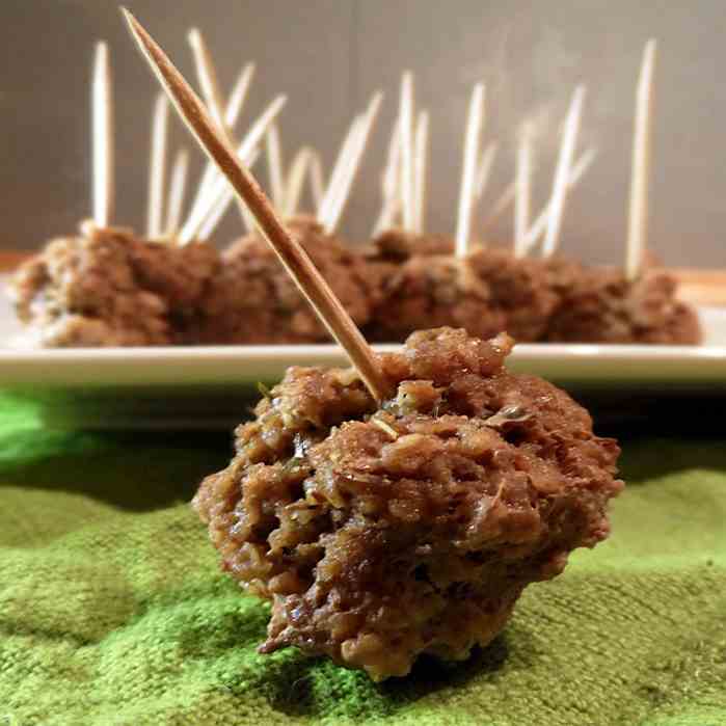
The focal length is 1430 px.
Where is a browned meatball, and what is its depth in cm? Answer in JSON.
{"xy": [406, 503], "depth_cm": 13.5}
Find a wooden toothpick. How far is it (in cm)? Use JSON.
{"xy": [263, 215], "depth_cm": 13.8}
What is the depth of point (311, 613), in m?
0.141
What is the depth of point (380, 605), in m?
0.139
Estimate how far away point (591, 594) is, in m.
0.171
